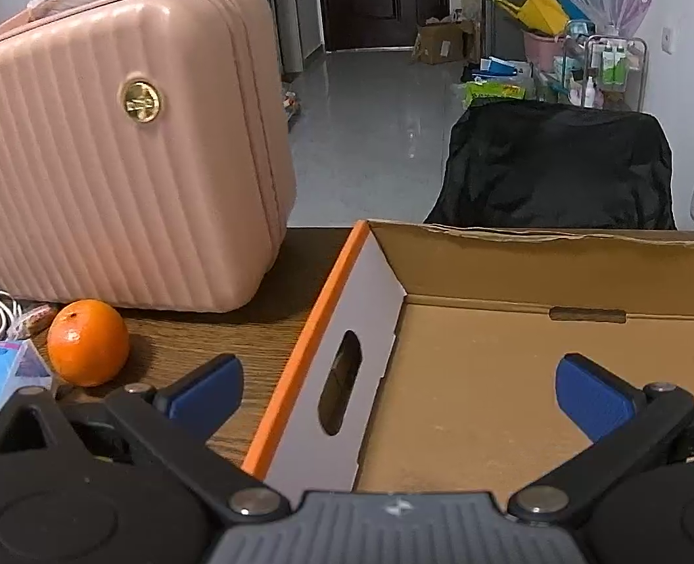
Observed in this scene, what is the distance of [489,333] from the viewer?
1.065 ft

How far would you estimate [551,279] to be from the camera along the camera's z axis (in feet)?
1.032

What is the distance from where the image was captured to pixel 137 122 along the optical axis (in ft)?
0.863

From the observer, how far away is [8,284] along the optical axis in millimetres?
380

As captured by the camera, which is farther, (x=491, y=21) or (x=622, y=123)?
(x=491, y=21)

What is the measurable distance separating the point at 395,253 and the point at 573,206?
80.3 centimetres

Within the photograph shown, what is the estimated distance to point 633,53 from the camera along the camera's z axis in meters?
1.407

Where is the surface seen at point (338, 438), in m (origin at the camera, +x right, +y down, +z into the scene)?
(-0.005, 0.081, 0.247)

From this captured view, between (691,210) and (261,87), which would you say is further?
(691,210)

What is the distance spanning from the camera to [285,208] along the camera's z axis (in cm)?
39.1

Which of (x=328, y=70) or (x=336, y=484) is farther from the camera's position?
(x=328, y=70)

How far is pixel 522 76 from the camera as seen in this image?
232.0 centimetres

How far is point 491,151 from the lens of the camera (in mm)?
1012

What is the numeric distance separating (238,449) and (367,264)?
5.54 inches

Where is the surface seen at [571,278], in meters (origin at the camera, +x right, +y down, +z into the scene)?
(0.152, -0.001, 0.310)

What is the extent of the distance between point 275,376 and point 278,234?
11.3cm

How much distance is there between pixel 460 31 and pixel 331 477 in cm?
396.0
